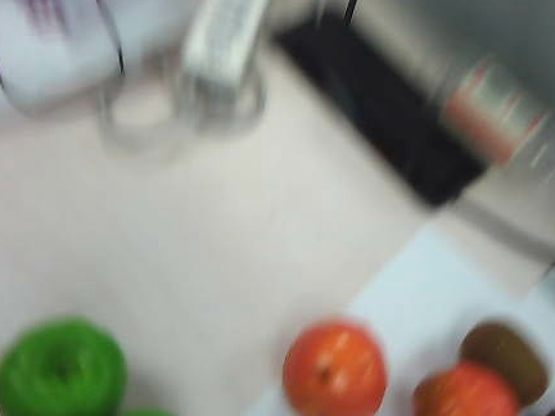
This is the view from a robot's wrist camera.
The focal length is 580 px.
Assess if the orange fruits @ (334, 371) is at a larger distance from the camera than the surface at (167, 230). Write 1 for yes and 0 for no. 0
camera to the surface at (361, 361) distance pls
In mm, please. 380mm.
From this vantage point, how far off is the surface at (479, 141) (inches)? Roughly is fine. 22in.
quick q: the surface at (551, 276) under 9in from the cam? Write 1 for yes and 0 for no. 0
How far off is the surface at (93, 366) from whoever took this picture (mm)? 359mm.
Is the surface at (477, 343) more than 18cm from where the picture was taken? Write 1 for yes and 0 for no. 1
